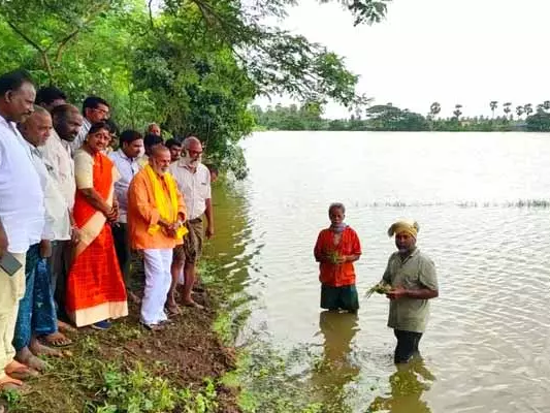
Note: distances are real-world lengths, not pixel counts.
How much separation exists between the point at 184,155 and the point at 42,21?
138 inches

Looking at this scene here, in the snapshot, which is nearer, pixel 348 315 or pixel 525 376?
pixel 525 376

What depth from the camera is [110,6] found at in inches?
346

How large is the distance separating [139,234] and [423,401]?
3133 millimetres

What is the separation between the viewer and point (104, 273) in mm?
5089

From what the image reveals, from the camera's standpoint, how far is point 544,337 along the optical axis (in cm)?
714

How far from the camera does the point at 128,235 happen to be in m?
5.58

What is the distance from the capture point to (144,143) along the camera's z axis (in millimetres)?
6160

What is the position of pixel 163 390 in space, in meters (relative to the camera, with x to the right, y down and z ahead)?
(-0.81, 1.34, 4.16)

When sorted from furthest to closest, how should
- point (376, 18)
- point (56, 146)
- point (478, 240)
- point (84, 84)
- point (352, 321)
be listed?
1. point (478, 240)
2. point (84, 84)
3. point (352, 321)
4. point (376, 18)
5. point (56, 146)

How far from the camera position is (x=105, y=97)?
10.6 metres

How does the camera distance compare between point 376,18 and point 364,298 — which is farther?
point 364,298

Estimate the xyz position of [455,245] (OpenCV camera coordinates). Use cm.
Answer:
(435, 93, 1346)

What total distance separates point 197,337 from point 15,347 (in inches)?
85.5

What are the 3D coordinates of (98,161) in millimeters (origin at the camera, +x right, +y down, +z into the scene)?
(-1549, -395, 5052)

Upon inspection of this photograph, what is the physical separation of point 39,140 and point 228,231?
35.4 feet

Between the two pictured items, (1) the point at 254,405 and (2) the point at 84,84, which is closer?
(1) the point at 254,405

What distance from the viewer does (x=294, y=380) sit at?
223 inches

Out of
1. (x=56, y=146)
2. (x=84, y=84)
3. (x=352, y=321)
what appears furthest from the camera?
(x=84, y=84)

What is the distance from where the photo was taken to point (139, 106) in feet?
40.2

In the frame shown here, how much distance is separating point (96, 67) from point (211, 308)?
6.31 meters

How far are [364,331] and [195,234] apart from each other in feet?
8.13

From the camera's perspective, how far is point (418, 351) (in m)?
6.28
